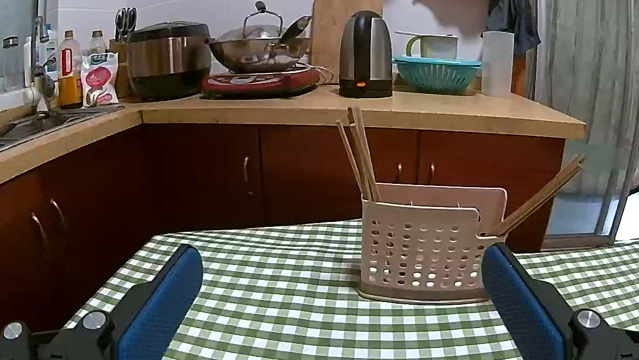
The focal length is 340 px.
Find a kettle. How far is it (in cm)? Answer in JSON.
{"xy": [366, 55], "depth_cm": 84.1}
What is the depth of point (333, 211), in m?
0.81
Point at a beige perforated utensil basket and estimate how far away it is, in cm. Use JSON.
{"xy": [424, 255], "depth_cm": 39.0}
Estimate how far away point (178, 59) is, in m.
0.92
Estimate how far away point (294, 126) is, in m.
0.76
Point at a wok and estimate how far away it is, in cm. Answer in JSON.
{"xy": [258, 49], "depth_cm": 90.2}
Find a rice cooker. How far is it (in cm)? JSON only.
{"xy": [167, 63], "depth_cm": 89.7}
